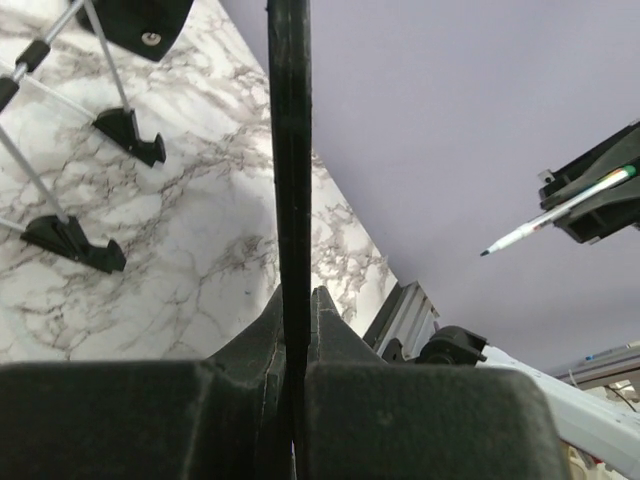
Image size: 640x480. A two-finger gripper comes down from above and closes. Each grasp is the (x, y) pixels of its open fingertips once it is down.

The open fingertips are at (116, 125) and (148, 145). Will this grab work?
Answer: No

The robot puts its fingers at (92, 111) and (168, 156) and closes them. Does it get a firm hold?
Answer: Yes

